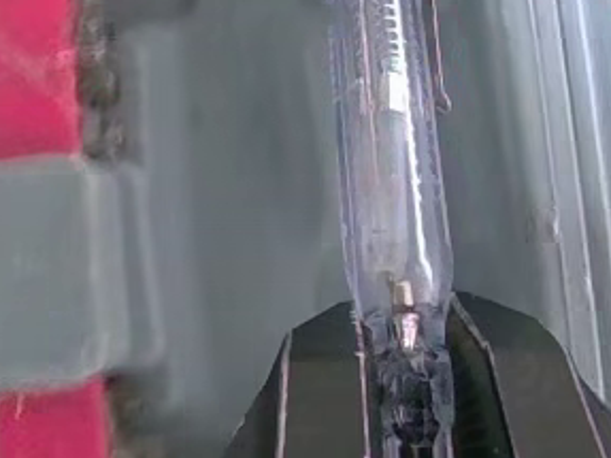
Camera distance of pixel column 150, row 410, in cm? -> 11.9 cm
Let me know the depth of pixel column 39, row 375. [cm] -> 11.0 cm
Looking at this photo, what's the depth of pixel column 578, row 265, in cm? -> 11.5 cm
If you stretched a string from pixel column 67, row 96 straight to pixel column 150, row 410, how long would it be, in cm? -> 4.5 cm
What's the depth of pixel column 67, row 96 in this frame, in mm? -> 116 mm
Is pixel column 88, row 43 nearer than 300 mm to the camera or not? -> Yes
